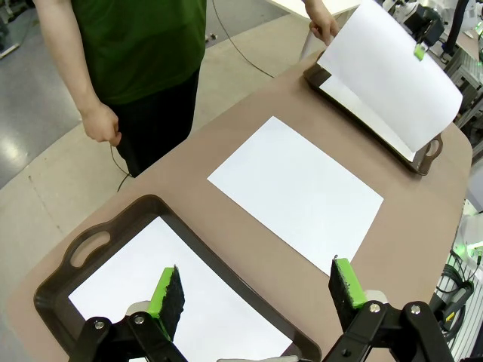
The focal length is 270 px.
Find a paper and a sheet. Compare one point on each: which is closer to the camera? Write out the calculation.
Paper: pixel (287, 184), depth ~ 50.3 cm
Sheet: pixel (219, 327), depth ~ 37.2 cm
Compare the depths: 37.2 < 50.3
Closer: sheet
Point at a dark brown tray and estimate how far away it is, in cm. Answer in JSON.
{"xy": [59, 314], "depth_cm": 33.3}
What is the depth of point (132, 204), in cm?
41.0
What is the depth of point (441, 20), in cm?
39.8
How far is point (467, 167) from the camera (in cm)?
63.2
